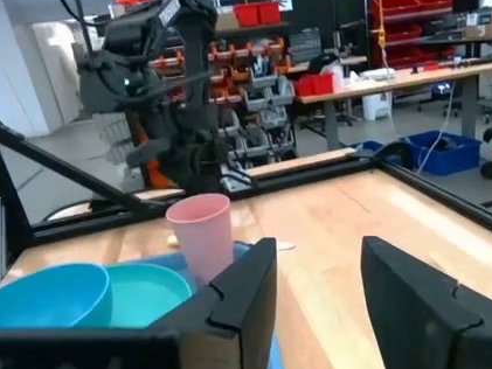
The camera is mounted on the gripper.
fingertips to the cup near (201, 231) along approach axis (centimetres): 31.6
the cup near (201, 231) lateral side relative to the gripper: left
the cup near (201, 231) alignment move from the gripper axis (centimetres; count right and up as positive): [-10.7, -15.8]
